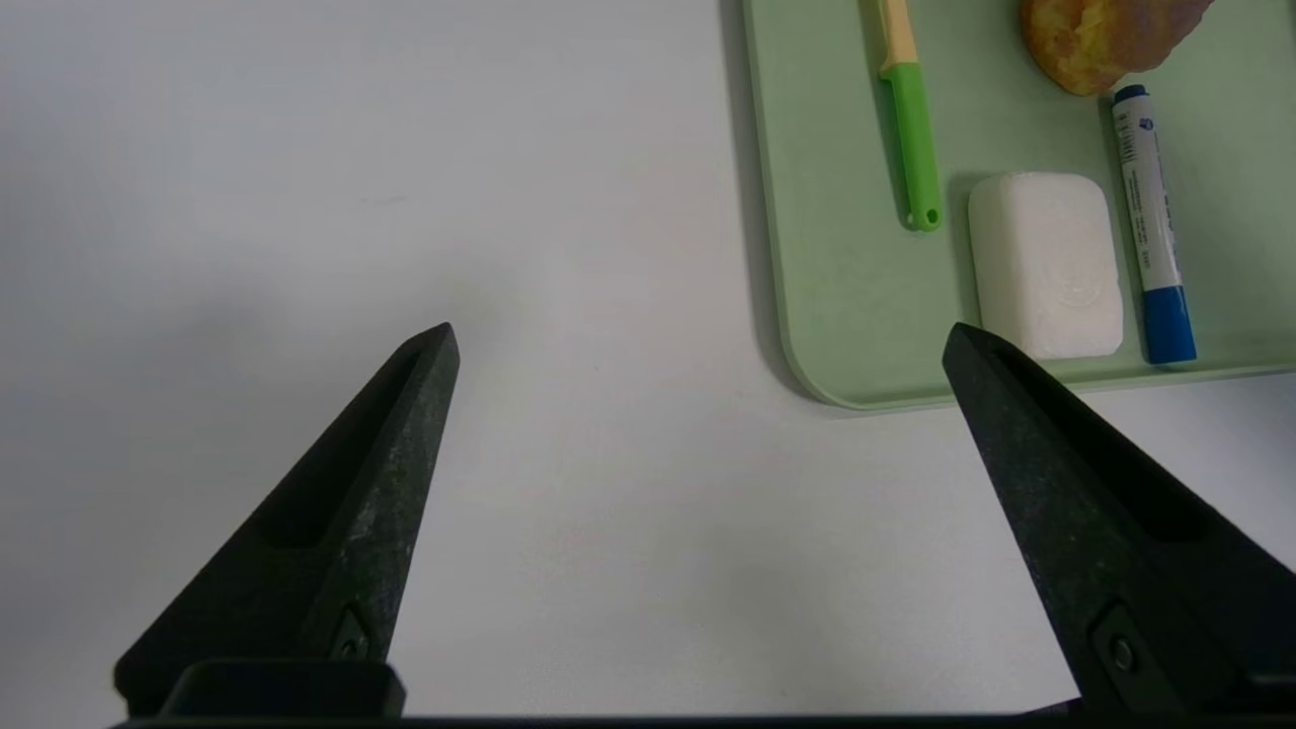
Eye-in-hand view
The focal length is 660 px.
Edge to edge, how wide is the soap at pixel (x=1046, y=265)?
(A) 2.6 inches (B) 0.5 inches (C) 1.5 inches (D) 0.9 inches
A
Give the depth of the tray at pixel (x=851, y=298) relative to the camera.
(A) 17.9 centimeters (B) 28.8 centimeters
B
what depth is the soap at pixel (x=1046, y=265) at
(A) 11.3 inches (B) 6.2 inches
A
